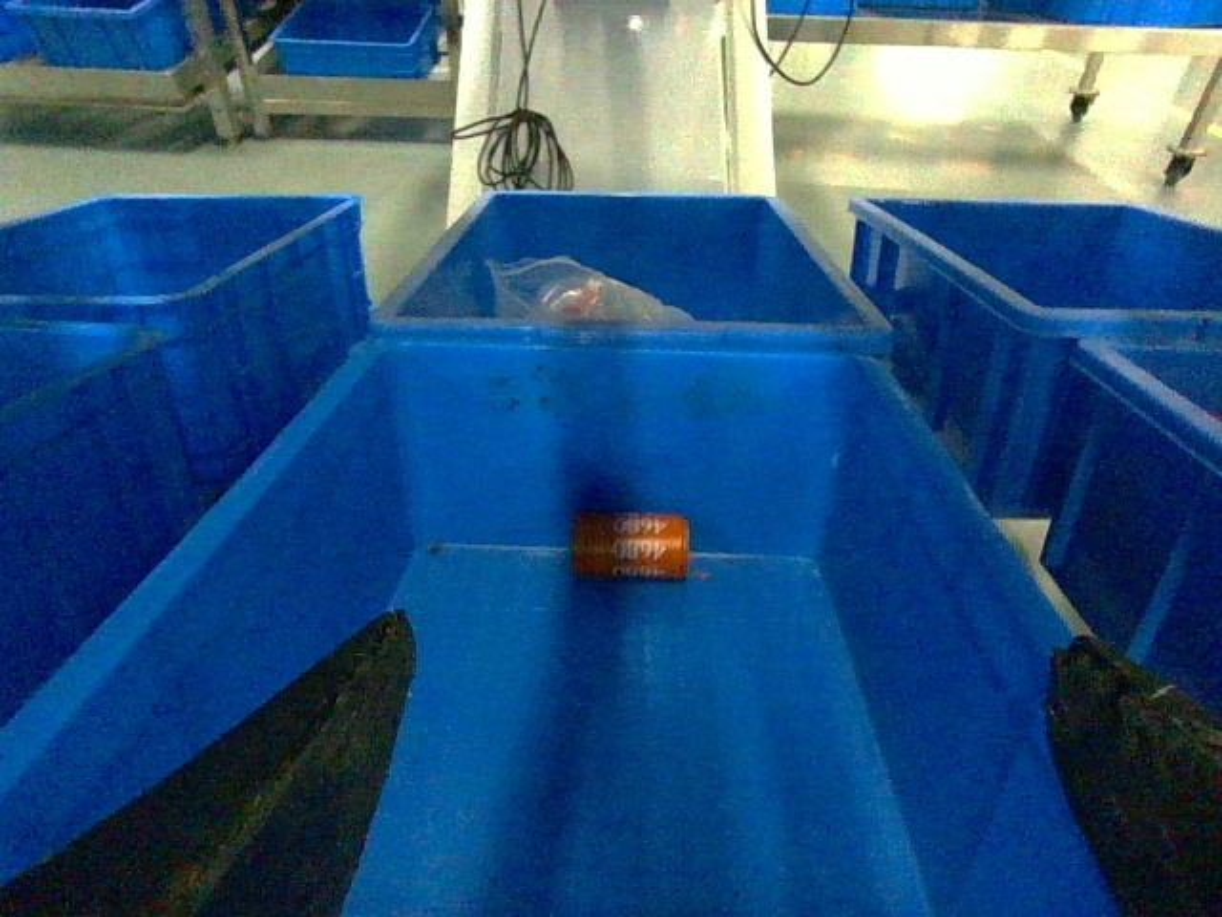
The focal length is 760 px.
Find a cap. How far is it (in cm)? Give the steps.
Location: (632, 545)
Opposite edges: (571, 546), (690, 546)
Size in pixels = 690 - 571 = 119 px
Actual size ≈ 7.9 cm
Depth = focal length × actual size / size in pixels = 760 × 7.9 / 119 = 50.5 cm
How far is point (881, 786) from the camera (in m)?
0.390
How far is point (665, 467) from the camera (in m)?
0.521
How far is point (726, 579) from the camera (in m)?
0.530
